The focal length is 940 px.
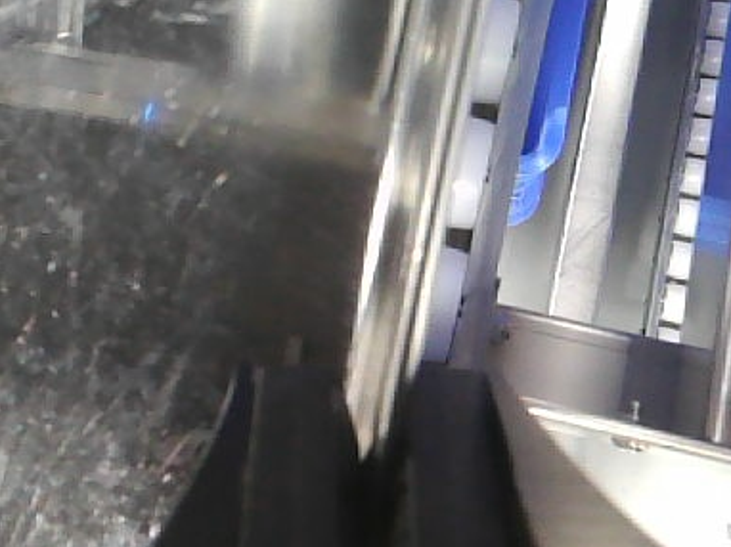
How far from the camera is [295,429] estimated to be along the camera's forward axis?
3.86 inches

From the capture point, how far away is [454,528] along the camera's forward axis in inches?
3.37

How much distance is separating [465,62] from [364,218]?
0.032 m

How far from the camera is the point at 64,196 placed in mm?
167

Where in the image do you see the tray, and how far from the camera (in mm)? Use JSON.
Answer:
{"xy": [98, 134], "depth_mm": 165}

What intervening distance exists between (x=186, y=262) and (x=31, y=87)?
0.139 ft

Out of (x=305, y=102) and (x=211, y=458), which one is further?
(x=305, y=102)

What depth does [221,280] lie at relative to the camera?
0.164m

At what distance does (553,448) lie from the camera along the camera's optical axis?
9.8 centimetres

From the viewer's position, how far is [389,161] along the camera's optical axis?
0.157m

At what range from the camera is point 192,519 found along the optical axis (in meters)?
0.087

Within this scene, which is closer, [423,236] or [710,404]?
[423,236]

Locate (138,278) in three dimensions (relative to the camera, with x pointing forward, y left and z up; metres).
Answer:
(0.166, 0.040, -0.001)

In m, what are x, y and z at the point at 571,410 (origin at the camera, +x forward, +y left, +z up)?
(0.236, -0.050, -0.033)

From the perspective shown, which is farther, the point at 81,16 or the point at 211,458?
the point at 81,16

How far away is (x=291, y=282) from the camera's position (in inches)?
6.35
